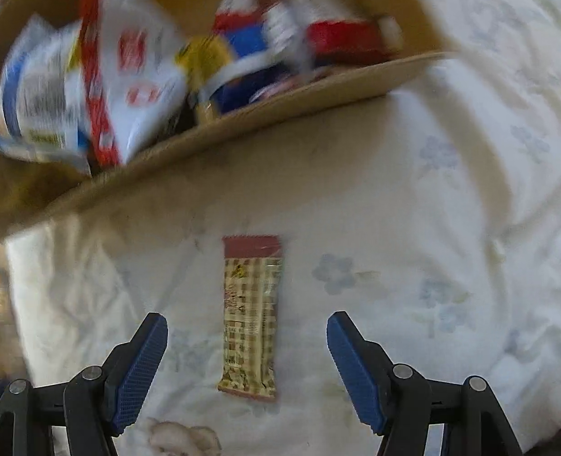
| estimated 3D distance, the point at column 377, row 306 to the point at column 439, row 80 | 0.136 meters |
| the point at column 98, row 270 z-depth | 0.192 meters |
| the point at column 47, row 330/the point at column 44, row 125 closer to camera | the point at column 44, row 125 |
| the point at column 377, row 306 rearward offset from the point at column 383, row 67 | 0.064 meters |
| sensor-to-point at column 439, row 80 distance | 0.130 meters |
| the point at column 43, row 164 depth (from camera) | 0.114 meters |
